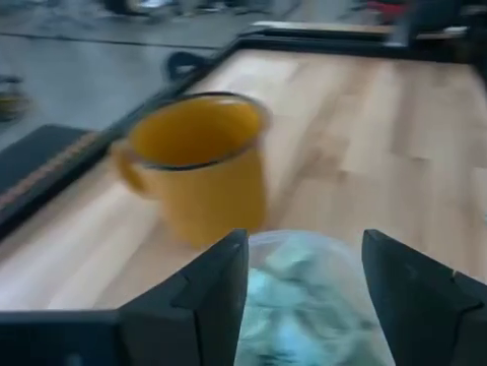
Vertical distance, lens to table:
0.22 metres
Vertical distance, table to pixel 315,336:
0.09 metres
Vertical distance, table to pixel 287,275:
0.09 metres
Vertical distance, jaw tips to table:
0.14 metres
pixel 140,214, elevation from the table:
0.00 metres
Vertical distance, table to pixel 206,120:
0.08 metres
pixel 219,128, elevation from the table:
0.07 metres
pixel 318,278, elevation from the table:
0.09 metres
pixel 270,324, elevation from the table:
0.09 metres
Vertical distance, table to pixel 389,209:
0.00 metres
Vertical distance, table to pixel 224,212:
0.04 metres
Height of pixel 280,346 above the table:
0.09 metres
